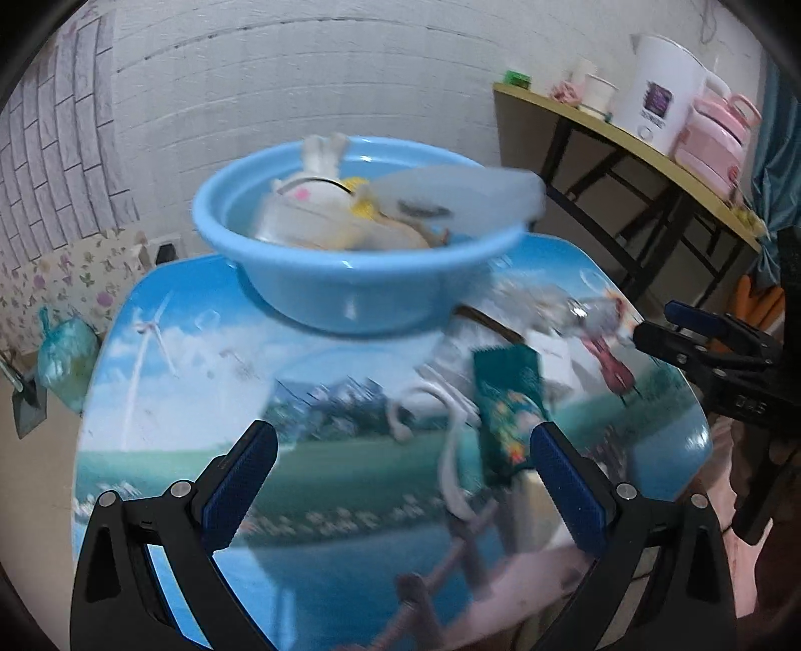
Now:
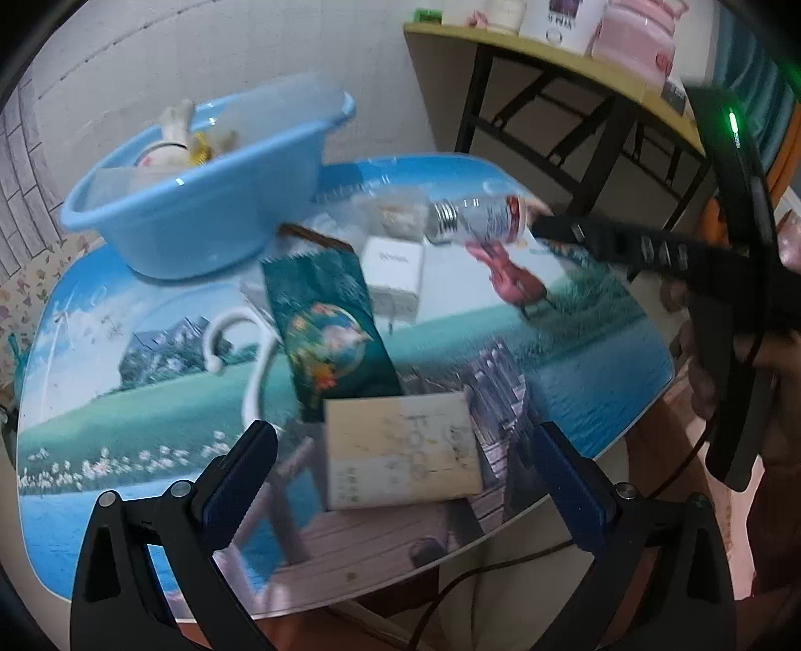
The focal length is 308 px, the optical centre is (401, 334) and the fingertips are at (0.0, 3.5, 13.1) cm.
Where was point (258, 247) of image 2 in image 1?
[421, 319]
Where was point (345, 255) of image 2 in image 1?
[528, 351]
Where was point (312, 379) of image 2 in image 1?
[510, 455]
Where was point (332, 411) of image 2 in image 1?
[532, 480]
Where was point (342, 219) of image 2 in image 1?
[506, 309]
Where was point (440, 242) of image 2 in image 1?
[563, 333]
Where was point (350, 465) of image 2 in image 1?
[548, 520]
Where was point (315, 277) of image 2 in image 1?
[508, 368]
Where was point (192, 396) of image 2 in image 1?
[375, 461]
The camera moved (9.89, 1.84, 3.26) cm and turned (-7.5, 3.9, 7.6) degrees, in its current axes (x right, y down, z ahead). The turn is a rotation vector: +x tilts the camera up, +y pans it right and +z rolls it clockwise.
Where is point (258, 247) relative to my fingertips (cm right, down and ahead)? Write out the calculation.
In image 1: (421, 319)
Lens distortion: too large to triangulate
Estimated depth ≈ 19.3 cm
Right of the camera ≈ -10.1 cm
Down from the camera ≈ -6.1 cm
Offset = (right, down, depth) - fingertips = (-10.1, -6.1, 19.3) - (0.0, 3.5, 13.1) = (-10.1, -9.6, 6.2) cm
Between the fingers? no
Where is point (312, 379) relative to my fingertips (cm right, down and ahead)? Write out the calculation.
In image 1: (510, 455)
Lens distortion: too large to triangulate
Estimated depth ≈ 13.8 cm
Right of the camera ≈ -4.2 cm
Down from the camera ≈ 2.1 cm
Offset = (right, down, depth) - fingertips = (-4.2, 2.1, 13.8) - (0.0, 3.5, 13.1) = (-4.2, -1.4, 0.7) cm
Between the fingers? maybe
